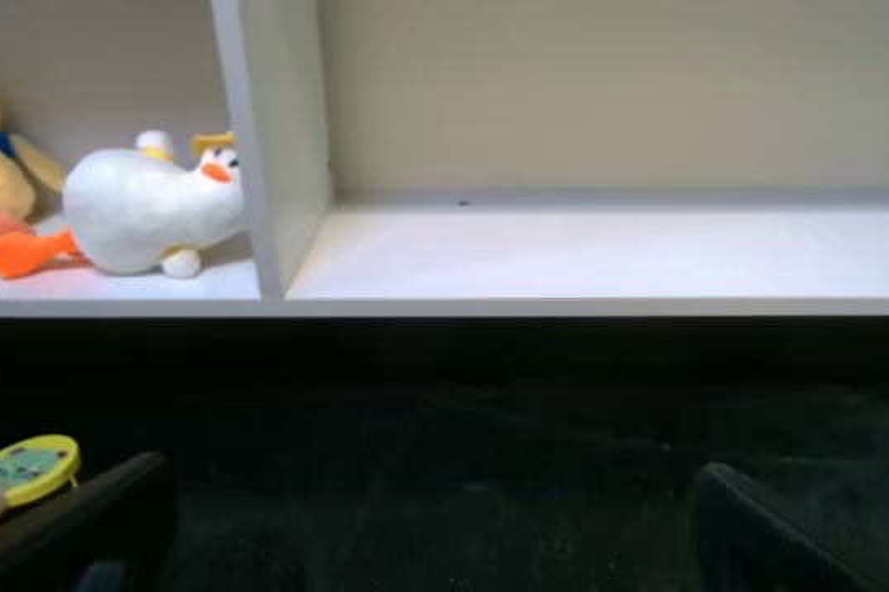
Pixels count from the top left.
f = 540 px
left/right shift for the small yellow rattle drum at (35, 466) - left: 22 cm
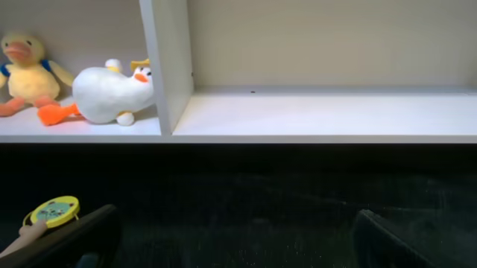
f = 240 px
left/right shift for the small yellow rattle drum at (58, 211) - left: 22 cm
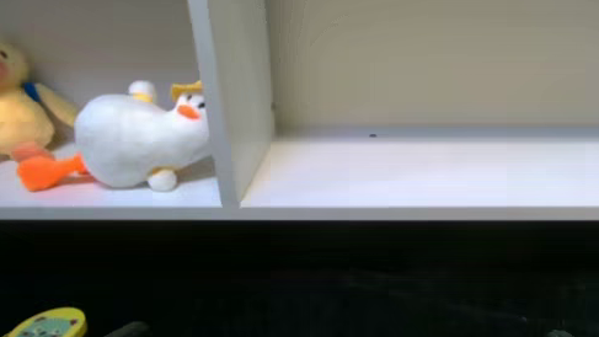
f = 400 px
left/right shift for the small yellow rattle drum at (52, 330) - left: 22 cm
